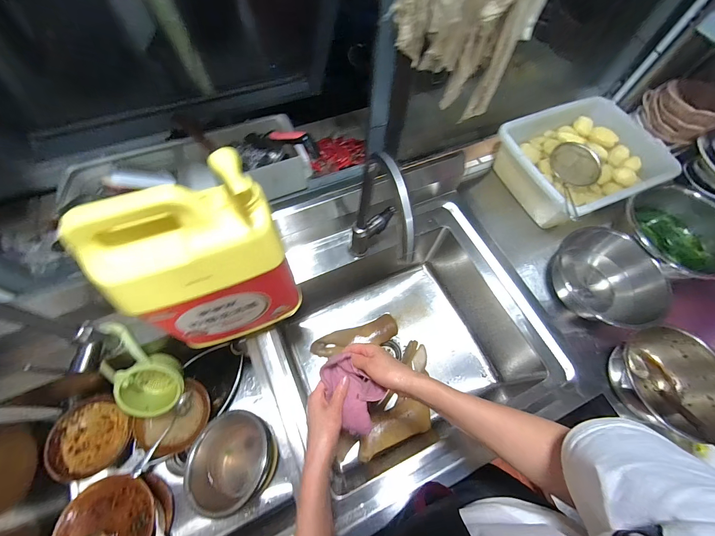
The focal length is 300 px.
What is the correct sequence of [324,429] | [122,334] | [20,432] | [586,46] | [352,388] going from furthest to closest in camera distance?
[586,46] → [20,432] → [122,334] → [352,388] → [324,429]

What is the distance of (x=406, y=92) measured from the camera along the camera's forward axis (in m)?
0.62

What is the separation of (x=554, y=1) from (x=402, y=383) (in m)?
1.25

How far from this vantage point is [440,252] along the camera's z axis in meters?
0.88

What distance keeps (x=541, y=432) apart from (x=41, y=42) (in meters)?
1.19

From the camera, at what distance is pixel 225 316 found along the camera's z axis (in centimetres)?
50.1

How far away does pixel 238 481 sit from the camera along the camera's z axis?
688 mm

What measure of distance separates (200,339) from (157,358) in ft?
0.70

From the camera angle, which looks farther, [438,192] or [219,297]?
[438,192]

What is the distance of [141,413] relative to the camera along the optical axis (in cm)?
65.7

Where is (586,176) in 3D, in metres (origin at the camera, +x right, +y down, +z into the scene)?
(0.605, -0.241, 0.794)

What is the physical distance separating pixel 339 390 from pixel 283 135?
21.42 inches

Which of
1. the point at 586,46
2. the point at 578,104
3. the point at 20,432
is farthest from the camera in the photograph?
the point at 586,46

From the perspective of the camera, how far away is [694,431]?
529mm

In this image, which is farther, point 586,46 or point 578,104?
point 586,46

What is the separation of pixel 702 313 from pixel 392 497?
0.85 m

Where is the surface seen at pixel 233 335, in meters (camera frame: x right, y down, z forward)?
(-0.237, 0.128, 0.574)

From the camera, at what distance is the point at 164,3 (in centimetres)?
64.6

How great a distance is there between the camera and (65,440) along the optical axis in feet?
2.24

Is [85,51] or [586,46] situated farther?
[586,46]

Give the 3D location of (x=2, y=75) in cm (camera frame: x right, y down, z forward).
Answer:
(-74.1, -40.2, 62.8)

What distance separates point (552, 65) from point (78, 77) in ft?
4.49

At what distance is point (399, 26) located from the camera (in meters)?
0.45
